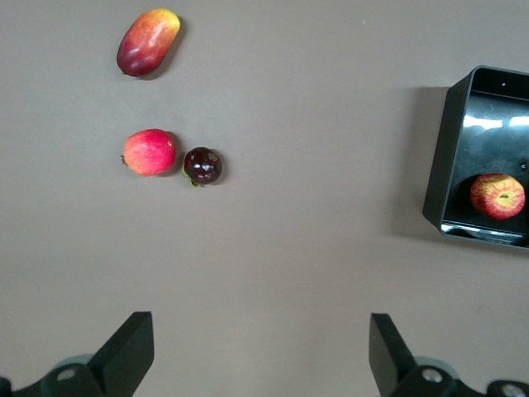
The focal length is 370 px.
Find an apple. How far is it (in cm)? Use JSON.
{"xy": [497, 196], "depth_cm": 55.2}
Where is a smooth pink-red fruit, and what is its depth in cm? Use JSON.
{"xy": [149, 151], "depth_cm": 56.8}
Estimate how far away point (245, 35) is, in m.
0.604
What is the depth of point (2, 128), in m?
0.633
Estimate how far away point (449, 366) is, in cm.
64.9
